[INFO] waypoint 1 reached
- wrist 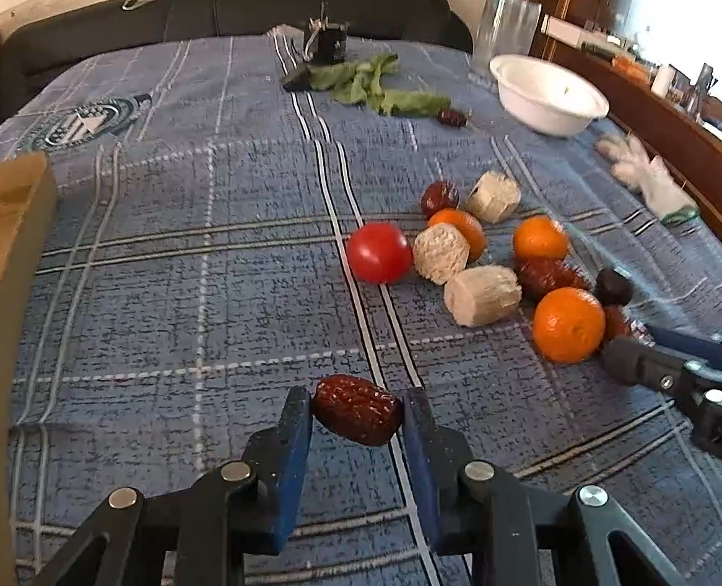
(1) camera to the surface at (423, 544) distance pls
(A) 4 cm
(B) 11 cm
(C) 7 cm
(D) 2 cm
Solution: B
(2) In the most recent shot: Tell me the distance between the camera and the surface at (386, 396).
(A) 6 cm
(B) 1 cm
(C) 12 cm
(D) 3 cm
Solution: C
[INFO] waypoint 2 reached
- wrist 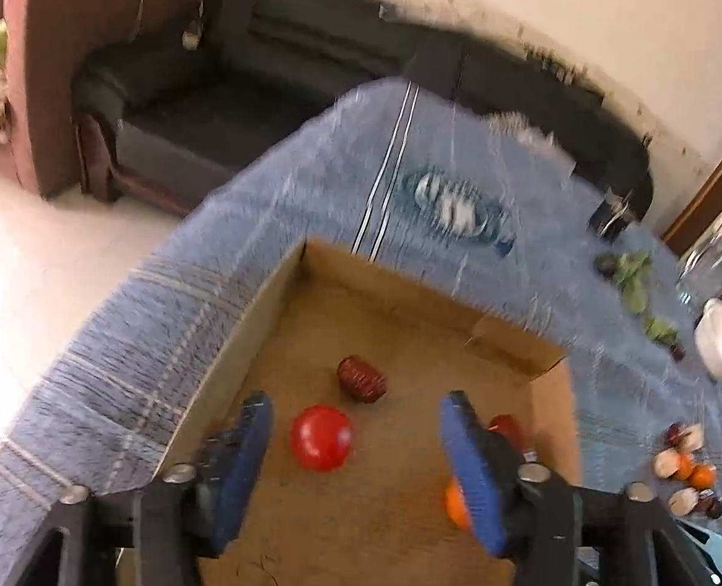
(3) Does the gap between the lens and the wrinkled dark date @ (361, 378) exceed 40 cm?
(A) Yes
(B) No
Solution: B
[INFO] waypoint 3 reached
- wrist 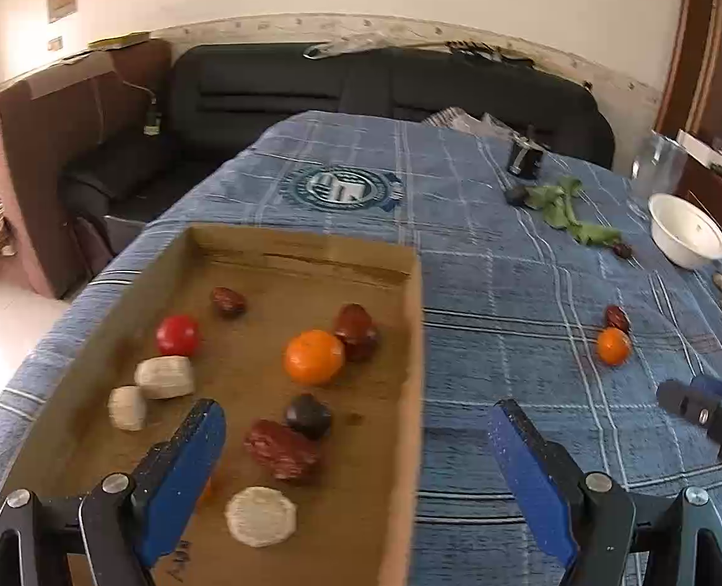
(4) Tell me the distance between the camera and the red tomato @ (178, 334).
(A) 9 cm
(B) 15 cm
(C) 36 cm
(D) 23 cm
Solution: D
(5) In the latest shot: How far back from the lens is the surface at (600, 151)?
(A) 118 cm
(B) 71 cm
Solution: A
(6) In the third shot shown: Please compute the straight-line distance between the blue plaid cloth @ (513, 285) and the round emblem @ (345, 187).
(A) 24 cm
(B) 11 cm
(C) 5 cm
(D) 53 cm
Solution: A
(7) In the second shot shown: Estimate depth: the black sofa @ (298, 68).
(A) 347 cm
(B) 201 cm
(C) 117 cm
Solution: C
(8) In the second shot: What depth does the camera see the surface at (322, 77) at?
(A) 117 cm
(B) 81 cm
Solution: A
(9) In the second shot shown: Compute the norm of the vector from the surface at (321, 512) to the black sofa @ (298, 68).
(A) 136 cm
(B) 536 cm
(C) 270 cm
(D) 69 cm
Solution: A
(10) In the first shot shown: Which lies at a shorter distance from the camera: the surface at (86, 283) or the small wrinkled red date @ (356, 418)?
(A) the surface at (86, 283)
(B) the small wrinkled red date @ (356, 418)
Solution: B
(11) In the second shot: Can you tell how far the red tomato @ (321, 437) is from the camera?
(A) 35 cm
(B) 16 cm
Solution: B
